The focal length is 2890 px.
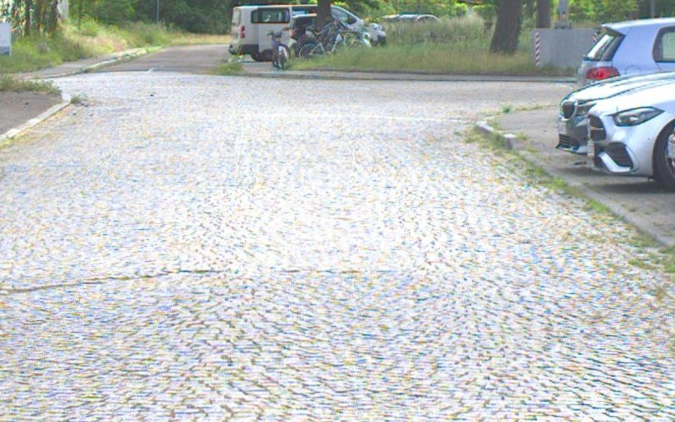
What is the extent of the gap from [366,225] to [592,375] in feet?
26.1

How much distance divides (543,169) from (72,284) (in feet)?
43.8

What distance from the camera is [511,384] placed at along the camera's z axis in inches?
472

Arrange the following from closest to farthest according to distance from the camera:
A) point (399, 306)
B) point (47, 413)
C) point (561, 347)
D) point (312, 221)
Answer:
point (47, 413) < point (561, 347) < point (399, 306) < point (312, 221)

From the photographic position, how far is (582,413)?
442 inches

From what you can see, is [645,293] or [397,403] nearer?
[397,403]

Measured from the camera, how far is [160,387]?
11.8 meters

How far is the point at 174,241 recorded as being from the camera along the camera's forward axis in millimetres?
18717

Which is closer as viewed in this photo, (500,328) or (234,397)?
(234,397)

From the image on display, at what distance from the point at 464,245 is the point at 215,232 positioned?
5.88 feet

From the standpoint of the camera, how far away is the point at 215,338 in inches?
525

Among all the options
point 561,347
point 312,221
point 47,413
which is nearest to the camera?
point 47,413

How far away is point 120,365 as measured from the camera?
12.4 metres

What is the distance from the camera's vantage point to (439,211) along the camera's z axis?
2196 cm

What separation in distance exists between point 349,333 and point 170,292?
2.13 m

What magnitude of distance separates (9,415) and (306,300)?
4275 millimetres

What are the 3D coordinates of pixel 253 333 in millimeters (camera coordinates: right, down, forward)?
(-397, 568, 13598)

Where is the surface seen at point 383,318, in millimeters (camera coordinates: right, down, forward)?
(228, 528, 14252)

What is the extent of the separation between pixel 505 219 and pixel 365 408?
1062 cm

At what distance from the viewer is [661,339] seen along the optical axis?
548 inches

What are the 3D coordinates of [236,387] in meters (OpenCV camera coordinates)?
(-0.41, 0.71, 11.63)

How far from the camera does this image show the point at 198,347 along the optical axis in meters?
13.0

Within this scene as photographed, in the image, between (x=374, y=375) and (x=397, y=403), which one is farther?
(x=374, y=375)
